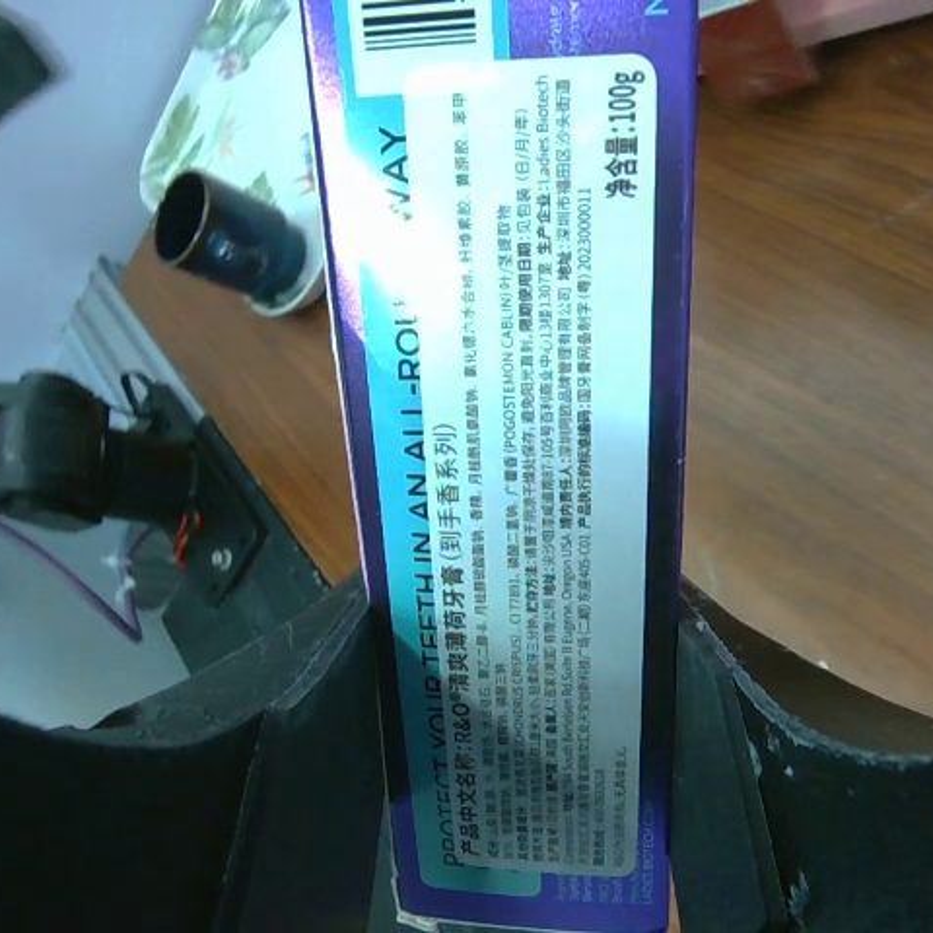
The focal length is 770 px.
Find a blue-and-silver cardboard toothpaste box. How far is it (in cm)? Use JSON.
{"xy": [504, 140], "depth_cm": 9.1}
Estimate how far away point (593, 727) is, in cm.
11.1
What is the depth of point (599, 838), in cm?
11.7
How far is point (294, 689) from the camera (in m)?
0.082
